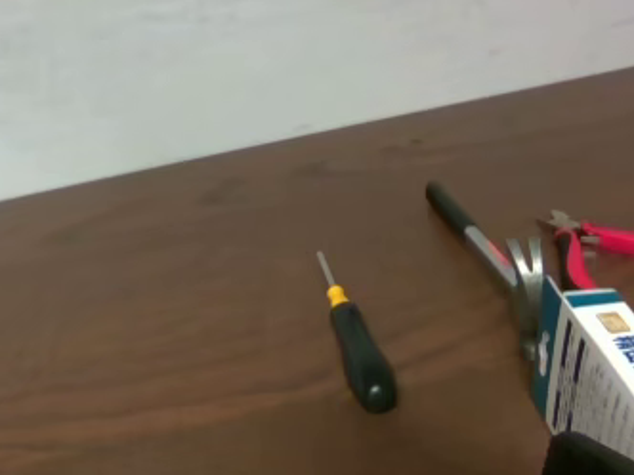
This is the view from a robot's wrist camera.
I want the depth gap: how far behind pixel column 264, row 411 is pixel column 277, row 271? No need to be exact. Close to 108 mm.
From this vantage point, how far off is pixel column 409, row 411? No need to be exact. Maybe 316 mm.
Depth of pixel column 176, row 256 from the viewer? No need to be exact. It's roughly 463 mm from the lens.
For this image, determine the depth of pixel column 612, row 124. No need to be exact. It's about 560 mm away.
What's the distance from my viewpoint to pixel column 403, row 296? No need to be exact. About 393 mm from the camera.
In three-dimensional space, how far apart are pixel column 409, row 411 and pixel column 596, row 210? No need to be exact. roughly 223 mm
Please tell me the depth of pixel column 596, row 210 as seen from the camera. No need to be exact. Estimated at 450 mm.
